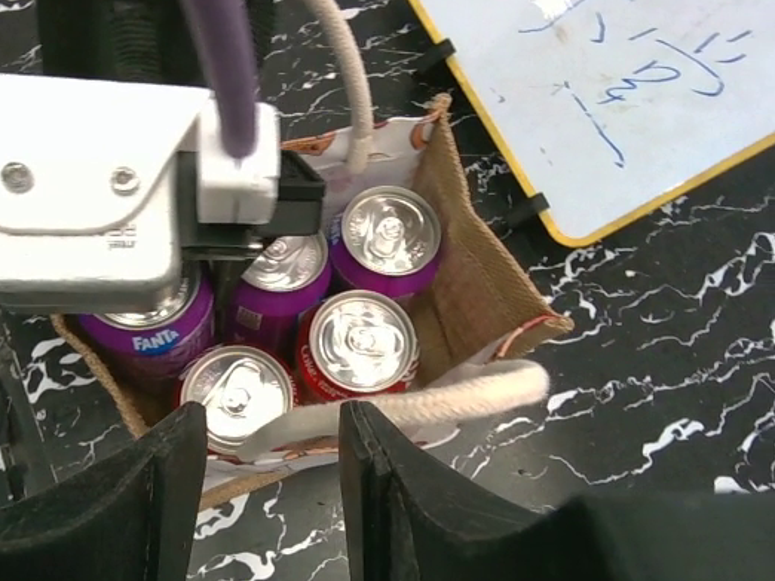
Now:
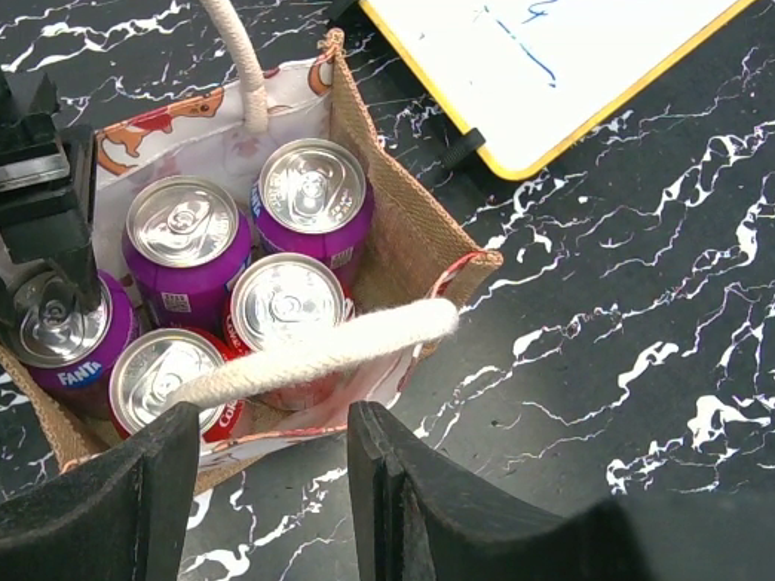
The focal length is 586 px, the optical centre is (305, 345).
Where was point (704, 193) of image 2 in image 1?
[745, 285]
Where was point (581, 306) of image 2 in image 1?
[616, 374]
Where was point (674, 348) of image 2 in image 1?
[699, 427]
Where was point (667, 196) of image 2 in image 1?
[709, 282]
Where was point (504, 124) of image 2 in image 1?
[567, 192]
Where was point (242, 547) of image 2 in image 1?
[269, 553]
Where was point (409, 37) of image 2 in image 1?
[489, 99]
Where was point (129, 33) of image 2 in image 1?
hidden
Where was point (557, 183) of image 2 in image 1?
[607, 254]
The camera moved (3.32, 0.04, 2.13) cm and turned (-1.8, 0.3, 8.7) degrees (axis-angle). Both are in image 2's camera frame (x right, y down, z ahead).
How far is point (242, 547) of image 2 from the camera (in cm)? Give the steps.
Same point in image 1: (269, 553)
Lens distortion: small
With the camera's turn undone = (269, 553) rotated by (1.8, -0.3, -8.7) degrees = (296, 536)
Shift in x = 296 - 242 = 54 px
Pixels from centre = 296 - 305 = -9 px
Depth = (focal length * move right - pixels from centre * move ahead) / shift = (586 * 3.32 - (-9) * 2.13) / 54 = (1945.52 - (-19.17)) / 54 = 1964.69 / 54 = 36.4 cm
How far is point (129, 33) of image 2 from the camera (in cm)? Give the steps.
Same point in image 1: hidden, so can't triangulate
Depth: about 45.4 cm
